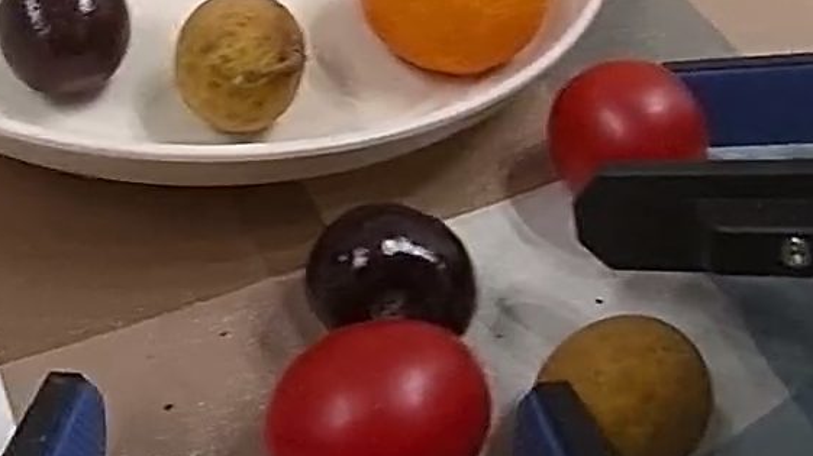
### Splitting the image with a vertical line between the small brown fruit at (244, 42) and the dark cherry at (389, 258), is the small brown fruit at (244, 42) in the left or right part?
left

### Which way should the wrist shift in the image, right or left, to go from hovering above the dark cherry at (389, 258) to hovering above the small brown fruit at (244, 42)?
left

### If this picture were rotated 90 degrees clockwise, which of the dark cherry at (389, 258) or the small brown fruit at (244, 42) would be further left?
the dark cherry

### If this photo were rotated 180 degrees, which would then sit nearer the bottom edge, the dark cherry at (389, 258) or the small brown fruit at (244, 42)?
the small brown fruit

